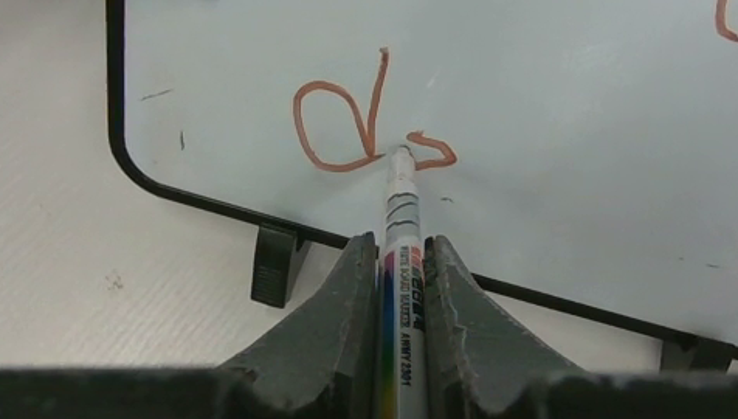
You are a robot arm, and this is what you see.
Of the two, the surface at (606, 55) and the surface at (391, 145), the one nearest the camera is the surface at (606, 55).
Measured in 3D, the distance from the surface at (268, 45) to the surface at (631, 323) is 6.2in.
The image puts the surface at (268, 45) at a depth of 8.1in.
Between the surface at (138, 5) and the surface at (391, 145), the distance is 3.6in.
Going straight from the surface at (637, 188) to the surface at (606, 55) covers 1.8in.
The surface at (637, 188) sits 8.1in from the camera.
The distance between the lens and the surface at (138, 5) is 8.3in.
